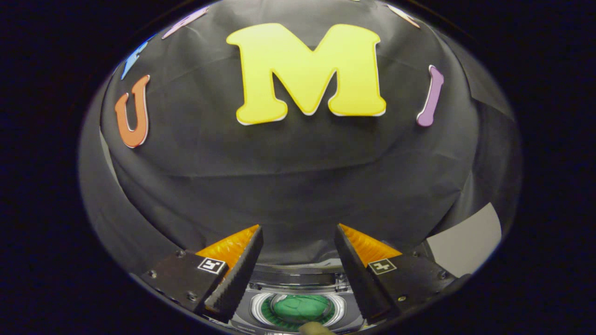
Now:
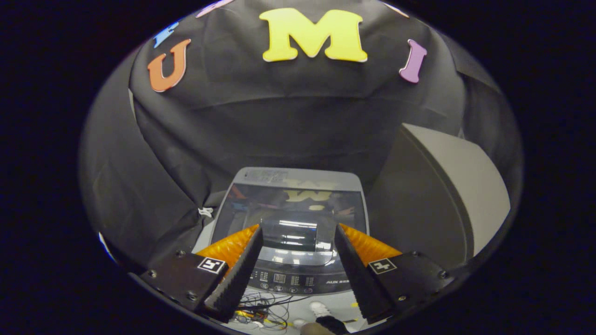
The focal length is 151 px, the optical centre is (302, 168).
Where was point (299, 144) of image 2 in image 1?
[297, 216]
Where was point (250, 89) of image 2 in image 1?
[229, 160]
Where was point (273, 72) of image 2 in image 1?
[255, 140]
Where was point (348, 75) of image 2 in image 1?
[357, 134]
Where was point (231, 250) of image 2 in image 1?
on the gripper
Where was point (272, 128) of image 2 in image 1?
[264, 203]
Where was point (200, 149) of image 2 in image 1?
[187, 214]
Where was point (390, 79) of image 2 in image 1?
[406, 129]
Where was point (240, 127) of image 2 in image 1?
[225, 201]
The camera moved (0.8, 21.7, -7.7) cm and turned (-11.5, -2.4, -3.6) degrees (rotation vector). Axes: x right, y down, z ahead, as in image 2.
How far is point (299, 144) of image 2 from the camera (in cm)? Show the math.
In image 1: (297, 216)
Lens distortion: too large to triangulate
Estimated depth ≈ 65.9 cm
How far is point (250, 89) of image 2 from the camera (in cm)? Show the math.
In image 1: (229, 160)
Lens distortion: too large to triangulate
Estimated depth ≈ 44.6 cm
